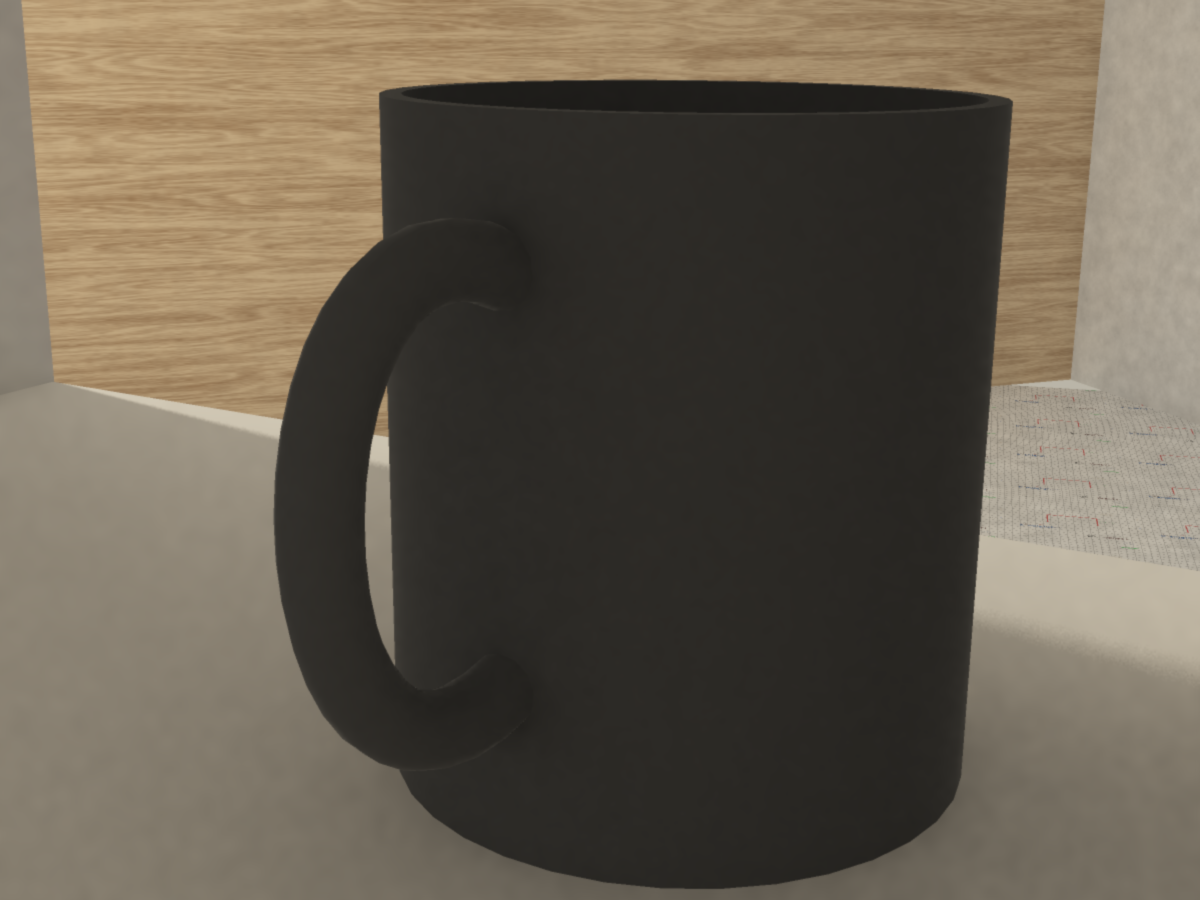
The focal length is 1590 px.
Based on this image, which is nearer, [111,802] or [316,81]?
[111,802]

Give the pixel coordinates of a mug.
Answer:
[658,468]

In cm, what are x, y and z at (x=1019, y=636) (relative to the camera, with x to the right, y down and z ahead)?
(7.7, 3.4, 29.2)

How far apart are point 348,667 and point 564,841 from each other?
0.049 meters

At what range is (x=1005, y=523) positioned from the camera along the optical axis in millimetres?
3487

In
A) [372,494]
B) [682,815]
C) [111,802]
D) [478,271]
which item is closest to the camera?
[478,271]

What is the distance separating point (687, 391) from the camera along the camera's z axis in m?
0.189

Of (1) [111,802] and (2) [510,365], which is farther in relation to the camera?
(1) [111,802]

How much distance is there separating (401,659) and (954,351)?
0.090 metres

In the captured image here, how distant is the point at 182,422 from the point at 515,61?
3681 mm

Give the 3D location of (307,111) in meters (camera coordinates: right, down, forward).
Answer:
(-0.706, -0.817, 3.837)

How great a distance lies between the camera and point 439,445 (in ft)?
0.681

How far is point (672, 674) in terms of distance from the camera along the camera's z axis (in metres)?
0.199

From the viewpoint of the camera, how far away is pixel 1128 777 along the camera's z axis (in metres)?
0.239

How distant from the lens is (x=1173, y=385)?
14.500ft

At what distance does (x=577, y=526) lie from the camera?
0.646ft

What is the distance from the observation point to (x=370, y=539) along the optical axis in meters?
0.342

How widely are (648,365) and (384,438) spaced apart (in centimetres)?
24.0
